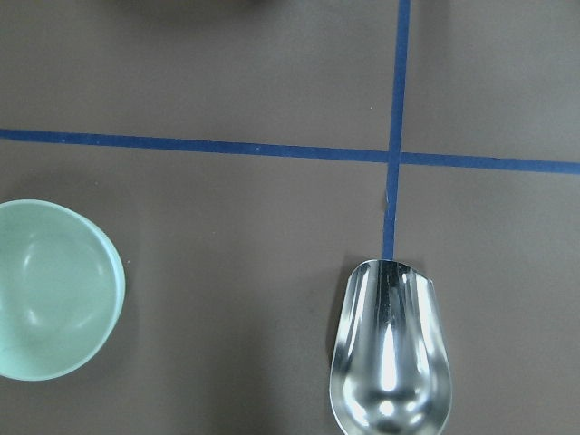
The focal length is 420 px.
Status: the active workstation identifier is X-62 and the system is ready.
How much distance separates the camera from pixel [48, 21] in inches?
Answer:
about 14.2 inches
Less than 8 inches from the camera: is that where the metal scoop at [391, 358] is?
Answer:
no
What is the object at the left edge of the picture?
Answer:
It is a pale green round bowl.
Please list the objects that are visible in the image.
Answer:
A pale green bowl and a metal scoop.
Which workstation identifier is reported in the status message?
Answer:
X-62
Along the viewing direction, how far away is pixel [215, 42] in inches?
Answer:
about 14.2 inches
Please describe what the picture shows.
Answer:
The picture shows a pale green bowl and a shiny metal scoop on a grey surface marked with crossing blue lines.
